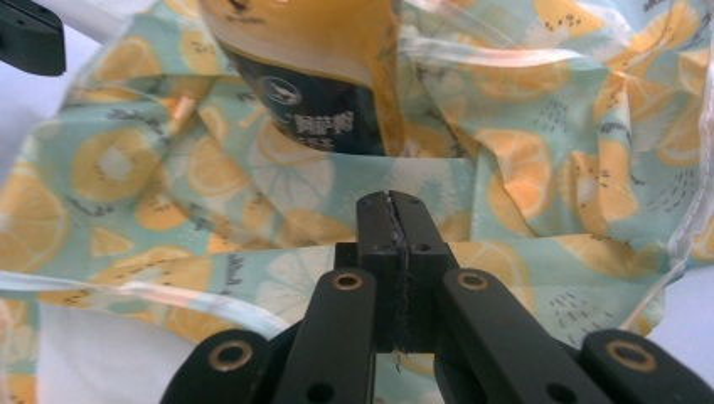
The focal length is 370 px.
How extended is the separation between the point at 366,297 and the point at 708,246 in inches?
6.57

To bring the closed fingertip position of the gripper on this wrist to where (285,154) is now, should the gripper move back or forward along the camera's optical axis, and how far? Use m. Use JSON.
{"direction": "forward", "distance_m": 0.027}

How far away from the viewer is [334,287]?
0.07 metres

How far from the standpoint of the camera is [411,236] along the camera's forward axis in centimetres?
8.4

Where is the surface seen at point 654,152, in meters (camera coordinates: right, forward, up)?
(0.105, 0.128, 0.017)

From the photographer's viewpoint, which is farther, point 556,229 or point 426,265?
point 556,229

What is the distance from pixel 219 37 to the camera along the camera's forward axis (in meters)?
0.10

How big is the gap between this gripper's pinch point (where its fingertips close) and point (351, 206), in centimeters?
2.9

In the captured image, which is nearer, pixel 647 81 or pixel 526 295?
pixel 526 295

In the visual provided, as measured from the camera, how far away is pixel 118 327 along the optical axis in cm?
18.2

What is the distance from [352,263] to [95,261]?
0.15 m

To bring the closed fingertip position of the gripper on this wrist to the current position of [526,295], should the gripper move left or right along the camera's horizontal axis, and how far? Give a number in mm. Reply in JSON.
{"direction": "right", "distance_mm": 43}

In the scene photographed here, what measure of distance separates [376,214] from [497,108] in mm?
106

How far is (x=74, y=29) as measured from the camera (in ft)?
1.16

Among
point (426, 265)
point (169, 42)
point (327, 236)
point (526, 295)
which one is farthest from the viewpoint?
point (169, 42)

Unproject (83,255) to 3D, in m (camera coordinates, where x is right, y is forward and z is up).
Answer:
(-0.129, 0.172, -0.025)

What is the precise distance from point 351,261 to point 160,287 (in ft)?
0.27

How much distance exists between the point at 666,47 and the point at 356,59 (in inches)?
5.39

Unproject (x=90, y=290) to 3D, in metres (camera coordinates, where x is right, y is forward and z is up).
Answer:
(-0.096, 0.131, -0.032)

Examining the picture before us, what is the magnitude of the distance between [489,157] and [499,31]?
0.183ft

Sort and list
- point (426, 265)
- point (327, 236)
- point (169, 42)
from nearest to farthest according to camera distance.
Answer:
point (426, 265)
point (327, 236)
point (169, 42)

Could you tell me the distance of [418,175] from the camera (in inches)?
5.96

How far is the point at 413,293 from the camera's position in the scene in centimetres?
7.8

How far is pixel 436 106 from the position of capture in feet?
0.61

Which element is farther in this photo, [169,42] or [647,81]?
[169,42]

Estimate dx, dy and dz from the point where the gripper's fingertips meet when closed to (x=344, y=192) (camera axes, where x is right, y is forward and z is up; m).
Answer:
(-0.013, 0.026, 0.010)

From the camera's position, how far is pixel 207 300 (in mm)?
124
